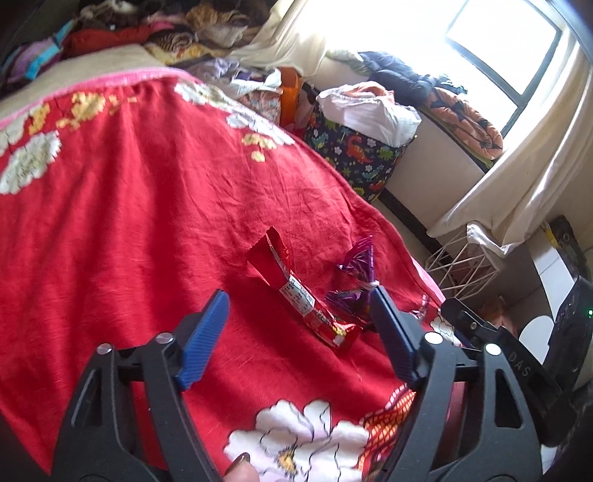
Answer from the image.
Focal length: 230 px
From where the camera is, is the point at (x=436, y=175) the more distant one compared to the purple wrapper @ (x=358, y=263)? yes
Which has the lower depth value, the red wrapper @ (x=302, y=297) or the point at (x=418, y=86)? red wrapper @ (x=302, y=297)
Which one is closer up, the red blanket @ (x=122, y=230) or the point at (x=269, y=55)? red blanket @ (x=122, y=230)
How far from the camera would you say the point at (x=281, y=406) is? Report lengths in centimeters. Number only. 11.6
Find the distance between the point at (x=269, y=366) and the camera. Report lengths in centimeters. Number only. 13.3
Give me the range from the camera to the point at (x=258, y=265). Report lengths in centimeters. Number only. 16.4
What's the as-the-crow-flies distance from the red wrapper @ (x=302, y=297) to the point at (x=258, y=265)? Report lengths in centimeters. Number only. 4.0
